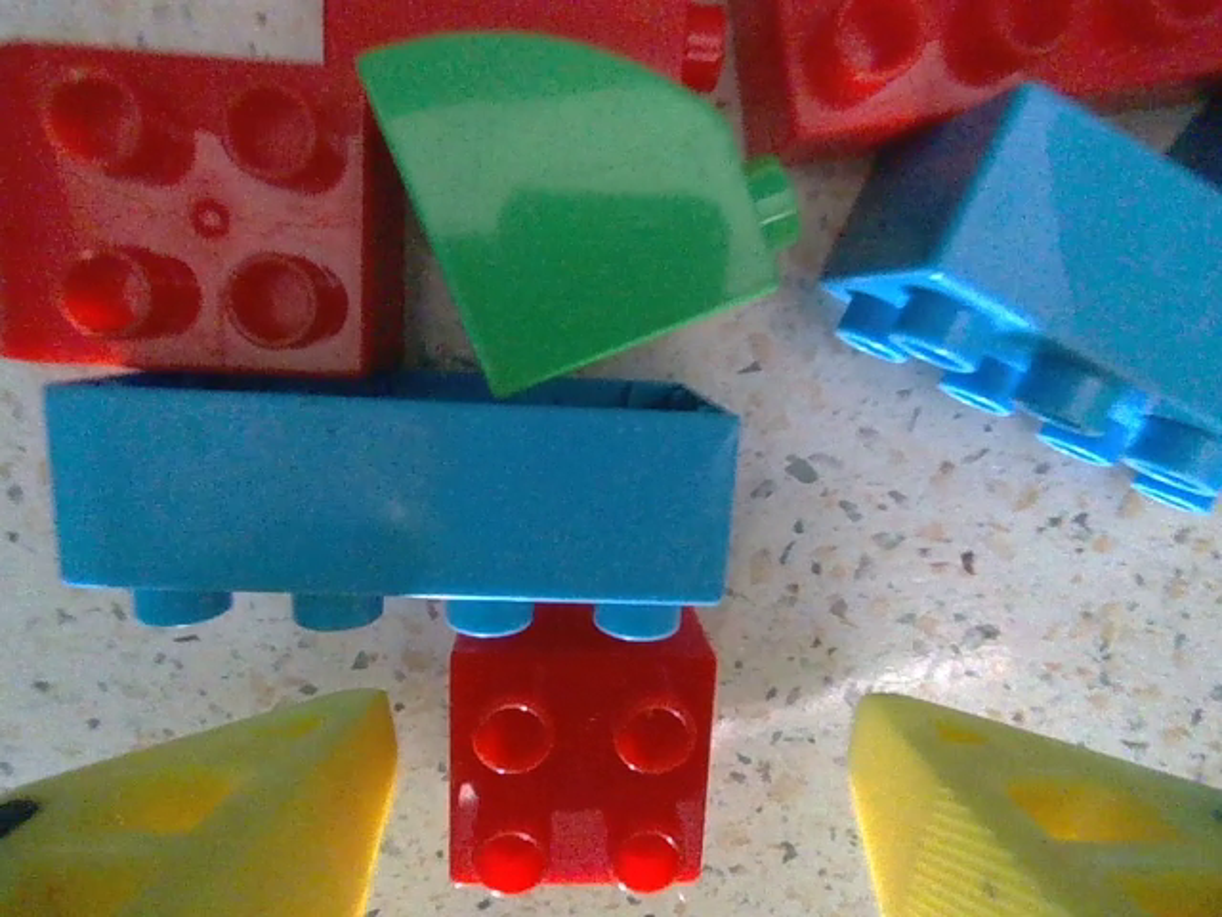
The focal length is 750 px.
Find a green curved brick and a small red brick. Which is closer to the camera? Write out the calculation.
Green curved brick: at (564, 191), depth: about 6.5 cm
Small red brick: at (583, 755), depth: about 8.6 cm
Depths: 6.5 < 8.6
Closer to the camera: green curved brick
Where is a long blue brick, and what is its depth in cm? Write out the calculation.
Position in the image: (392, 488)
Edges: (53, 491), (732, 512)
Size in pixels = sqrt((732 - 53)^2 + (512 - 491)^2) = 679 px
Actual size: about 6.3 cm
Distance from the camera = focal length * actual size / size in pixels = 750 * 6.3 / 679 = 7.0 cm
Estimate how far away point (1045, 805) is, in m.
0.070
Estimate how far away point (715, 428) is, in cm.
7.0
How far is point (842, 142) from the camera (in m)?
0.086
